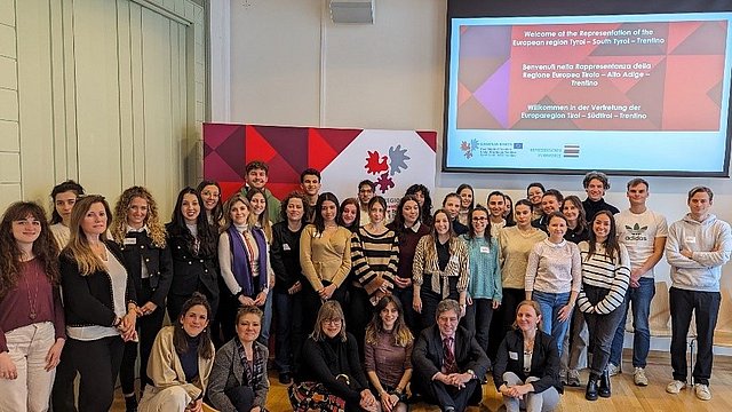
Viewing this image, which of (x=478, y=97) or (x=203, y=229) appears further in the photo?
(x=478, y=97)

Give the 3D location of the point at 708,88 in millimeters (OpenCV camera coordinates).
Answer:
(2658, -910, 4379)

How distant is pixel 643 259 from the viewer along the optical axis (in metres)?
3.88

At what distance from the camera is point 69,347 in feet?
8.82

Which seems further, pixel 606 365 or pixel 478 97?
pixel 478 97

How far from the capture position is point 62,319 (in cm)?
261

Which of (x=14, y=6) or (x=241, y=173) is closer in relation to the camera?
(x=14, y=6)

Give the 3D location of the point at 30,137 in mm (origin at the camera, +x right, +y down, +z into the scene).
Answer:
(-1824, -370, 3066)

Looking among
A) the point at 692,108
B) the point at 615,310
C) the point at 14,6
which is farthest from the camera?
the point at 692,108

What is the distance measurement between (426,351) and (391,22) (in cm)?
286

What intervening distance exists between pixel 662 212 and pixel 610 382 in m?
1.57

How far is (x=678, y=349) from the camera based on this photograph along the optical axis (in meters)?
3.80

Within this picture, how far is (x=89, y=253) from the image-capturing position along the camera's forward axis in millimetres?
2672

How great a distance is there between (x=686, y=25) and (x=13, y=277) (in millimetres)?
4772

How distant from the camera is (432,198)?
15.4 ft

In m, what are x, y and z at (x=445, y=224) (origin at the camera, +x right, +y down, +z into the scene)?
(0.51, 0.12, 3.59)

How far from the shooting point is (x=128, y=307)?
9.51ft

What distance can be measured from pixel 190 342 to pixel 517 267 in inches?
84.2

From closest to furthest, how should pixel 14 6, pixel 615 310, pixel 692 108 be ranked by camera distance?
pixel 14 6 < pixel 615 310 < pixel 692 108

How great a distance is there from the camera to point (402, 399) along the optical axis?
3371mm

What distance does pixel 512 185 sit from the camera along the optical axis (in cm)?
478

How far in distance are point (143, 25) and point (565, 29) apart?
10.7 feet

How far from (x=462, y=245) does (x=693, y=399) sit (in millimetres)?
1818
